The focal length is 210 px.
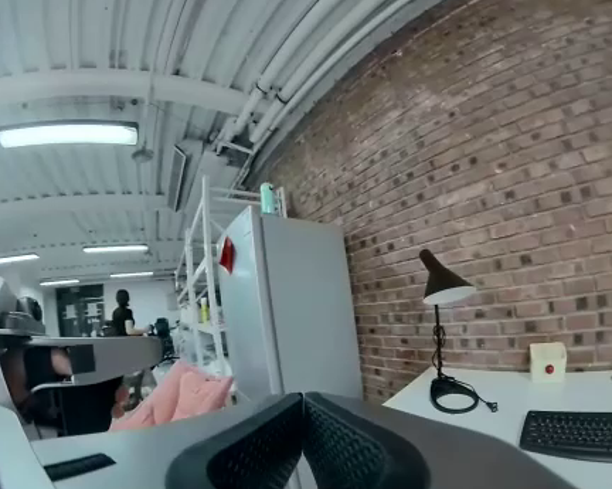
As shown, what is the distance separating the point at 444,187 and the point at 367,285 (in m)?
0.59

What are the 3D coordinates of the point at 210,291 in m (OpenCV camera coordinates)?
(-0.544, 0.251, 1.142)

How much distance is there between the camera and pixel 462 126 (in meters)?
0.75

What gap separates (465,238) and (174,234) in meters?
4.36

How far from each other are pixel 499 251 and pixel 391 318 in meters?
0.55

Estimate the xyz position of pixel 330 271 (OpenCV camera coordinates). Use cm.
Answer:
(12.0, 12.8, 103.0)

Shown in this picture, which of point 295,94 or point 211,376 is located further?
point 295,94

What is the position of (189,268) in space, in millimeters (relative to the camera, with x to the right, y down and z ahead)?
(-1125, 200, 1928)

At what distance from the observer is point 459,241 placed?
29.35 inches

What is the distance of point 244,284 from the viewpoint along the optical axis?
33.93 inches

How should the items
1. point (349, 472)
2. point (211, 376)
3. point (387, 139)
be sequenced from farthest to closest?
point (387, 139) → point (211, 376) → point (349, 472)

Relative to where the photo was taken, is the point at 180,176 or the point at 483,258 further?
the point at 180,176

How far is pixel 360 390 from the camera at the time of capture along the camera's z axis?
0.94m

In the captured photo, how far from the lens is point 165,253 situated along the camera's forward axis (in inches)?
144.33

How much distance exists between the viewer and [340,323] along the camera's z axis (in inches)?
38.43

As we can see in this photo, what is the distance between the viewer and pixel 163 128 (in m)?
1.79

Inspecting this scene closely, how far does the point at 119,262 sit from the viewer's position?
3.31 meters

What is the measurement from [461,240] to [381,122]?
2.395 feet

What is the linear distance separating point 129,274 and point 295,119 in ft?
12.62

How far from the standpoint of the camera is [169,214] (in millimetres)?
3169

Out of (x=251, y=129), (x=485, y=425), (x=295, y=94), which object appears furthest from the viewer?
(x=251, y=129)

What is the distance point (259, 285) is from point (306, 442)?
0.72m
